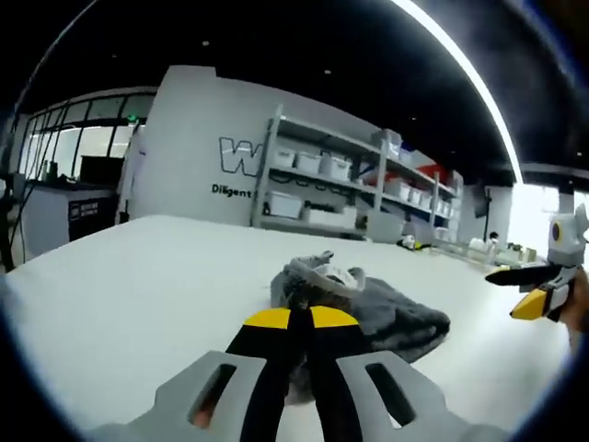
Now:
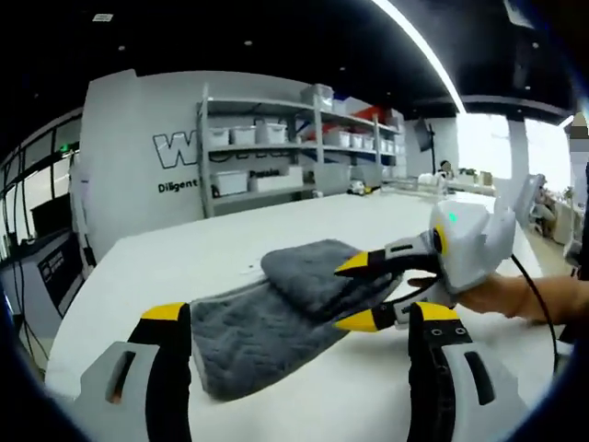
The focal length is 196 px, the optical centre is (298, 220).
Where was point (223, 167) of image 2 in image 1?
[280, 188]
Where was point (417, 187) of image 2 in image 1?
[466, 252]
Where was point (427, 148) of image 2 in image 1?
[482, 215]
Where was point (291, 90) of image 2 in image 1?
[362, 131]
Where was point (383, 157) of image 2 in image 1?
[437, 219]
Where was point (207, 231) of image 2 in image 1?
[246, 238]
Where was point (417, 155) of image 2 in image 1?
[471, 221]
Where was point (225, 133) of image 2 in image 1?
[290, 156]
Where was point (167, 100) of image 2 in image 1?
[242, 108]
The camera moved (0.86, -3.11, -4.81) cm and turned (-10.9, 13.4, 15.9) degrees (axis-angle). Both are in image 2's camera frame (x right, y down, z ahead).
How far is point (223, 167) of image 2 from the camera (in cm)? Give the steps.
Same point in image 1: (280, 188)
Lens distortion: too large to triangulate
Depth ~ 242.6 cm
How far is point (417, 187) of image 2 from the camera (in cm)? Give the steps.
Same point in image 1: (466, 252)
Lens distortion: too large to triangulate
Depth ~ 102.0 cm
